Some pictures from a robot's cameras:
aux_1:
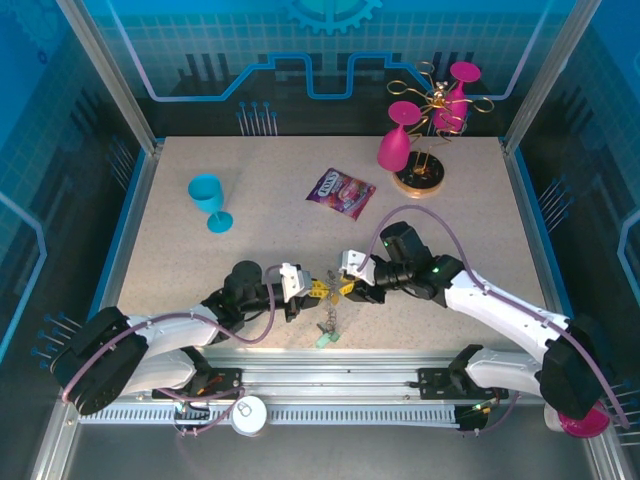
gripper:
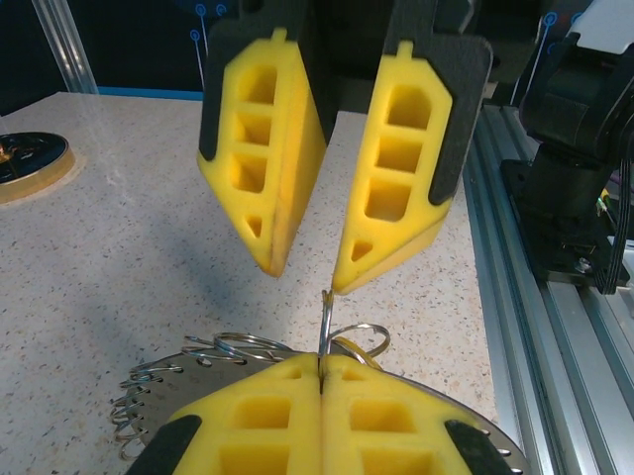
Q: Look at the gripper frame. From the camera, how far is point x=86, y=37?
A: 70.6 centimetres
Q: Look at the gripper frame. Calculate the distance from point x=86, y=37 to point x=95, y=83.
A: 8.3 centimetres
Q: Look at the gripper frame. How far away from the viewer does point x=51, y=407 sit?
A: 23.3 centimetres
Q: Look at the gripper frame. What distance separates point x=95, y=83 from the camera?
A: 75.3 centimetres
